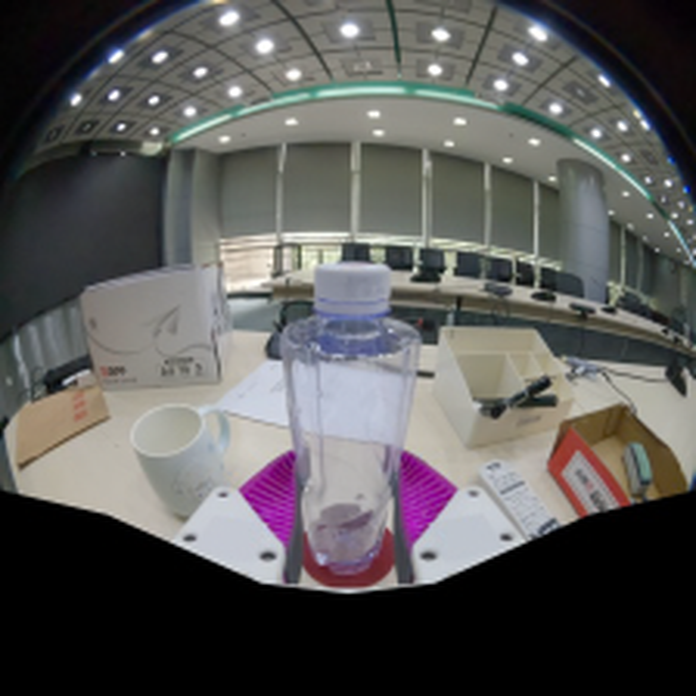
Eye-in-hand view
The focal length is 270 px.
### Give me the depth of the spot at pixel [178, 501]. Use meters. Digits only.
0.18

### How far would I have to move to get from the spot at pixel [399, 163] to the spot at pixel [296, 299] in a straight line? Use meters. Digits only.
4.25

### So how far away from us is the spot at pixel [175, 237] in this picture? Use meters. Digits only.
3.50

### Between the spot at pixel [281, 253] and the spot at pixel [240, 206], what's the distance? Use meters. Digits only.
1.34

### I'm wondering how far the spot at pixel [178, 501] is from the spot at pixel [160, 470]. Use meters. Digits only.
0.04

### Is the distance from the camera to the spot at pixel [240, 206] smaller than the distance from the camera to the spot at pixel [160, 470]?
No.

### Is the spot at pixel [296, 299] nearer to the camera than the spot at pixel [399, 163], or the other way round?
spot at pixel [296, 299]

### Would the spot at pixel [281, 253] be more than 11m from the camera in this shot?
No.

